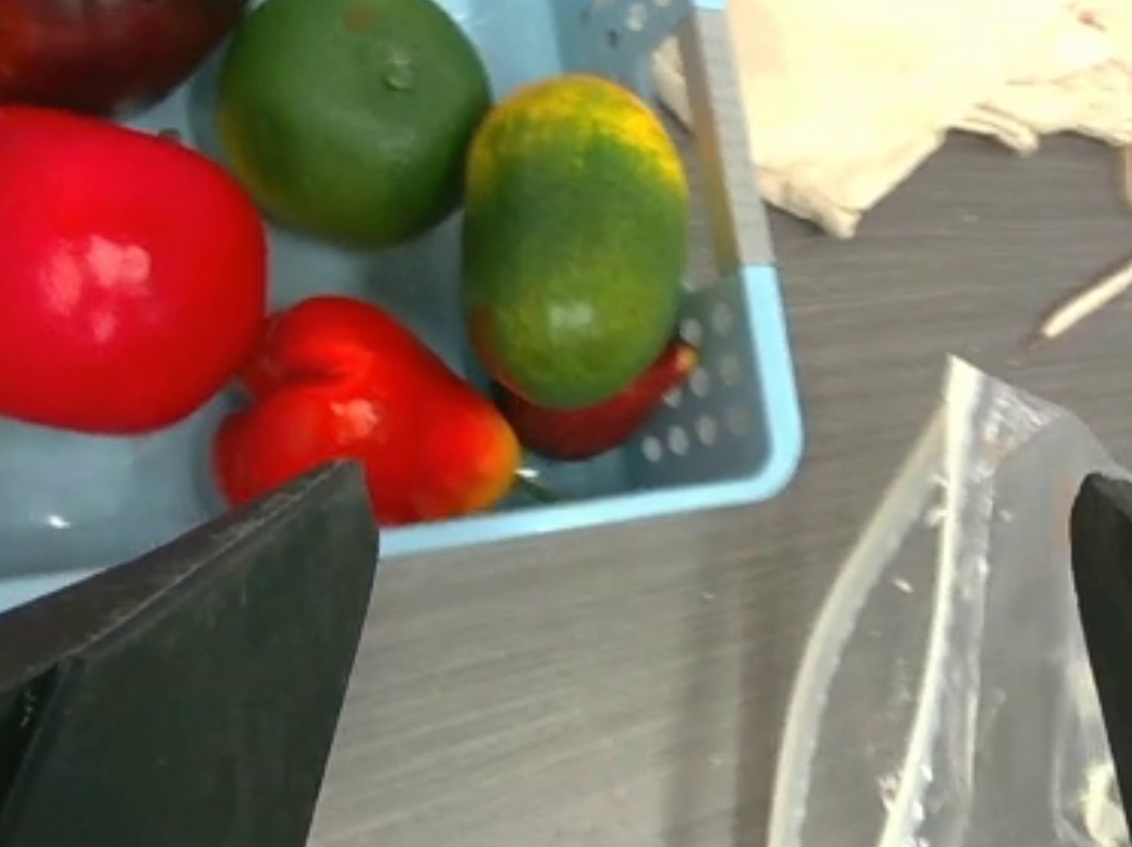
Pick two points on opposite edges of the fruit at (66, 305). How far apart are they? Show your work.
True size: about 6.9 cm
Endpoints: (39, 424), (109, 122)
Apparent size = sqrt((109 - 39)^2 + (424 - 122)^2) = 310 px
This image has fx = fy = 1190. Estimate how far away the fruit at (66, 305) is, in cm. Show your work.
Depth = focal length * true size / apparent size = 1190 * 6.9 / 310 = 26.5 cm
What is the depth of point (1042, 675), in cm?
37.8
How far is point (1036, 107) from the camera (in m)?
0.511
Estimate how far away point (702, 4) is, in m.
0.349
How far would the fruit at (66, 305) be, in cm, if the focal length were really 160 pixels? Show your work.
Depth = focal length * true size / apparent size = 160 * 6.9 / 310 = 3.6 cm
